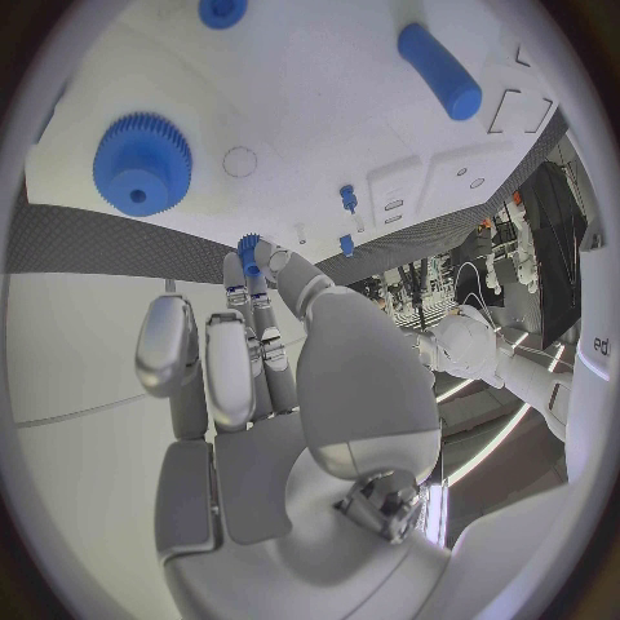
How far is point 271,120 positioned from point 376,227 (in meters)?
0.213

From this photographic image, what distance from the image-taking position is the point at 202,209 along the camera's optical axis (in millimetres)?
133

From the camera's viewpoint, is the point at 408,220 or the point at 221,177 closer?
the point at 221,177

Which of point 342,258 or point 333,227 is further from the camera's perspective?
point 342,258

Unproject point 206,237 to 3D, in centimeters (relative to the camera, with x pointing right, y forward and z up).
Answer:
(-11.2, 17.5, 6.7)

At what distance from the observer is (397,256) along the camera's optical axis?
0.461 meters

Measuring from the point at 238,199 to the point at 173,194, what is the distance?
0.062 m

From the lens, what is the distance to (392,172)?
0.447 feet

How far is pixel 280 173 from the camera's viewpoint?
12.4 cm

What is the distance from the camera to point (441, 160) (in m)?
0.115

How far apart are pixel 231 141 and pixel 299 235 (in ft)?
0.433

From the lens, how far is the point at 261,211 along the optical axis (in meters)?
0.162

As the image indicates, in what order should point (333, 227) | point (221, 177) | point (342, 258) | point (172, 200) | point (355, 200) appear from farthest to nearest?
point (342, 258) → point (333, 227) → point (355, 200) → point (221, 177) → point (172, 200)

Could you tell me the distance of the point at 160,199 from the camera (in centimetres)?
7.5

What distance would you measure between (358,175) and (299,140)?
7.2 cm

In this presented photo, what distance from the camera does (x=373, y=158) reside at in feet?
0.403

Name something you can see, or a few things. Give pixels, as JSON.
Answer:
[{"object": "larger blue gear", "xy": [144, 162]}, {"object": "small blue gear", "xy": [247, 244]}]

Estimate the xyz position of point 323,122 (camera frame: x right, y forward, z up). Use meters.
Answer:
(0.013, 0.086, 0.096)
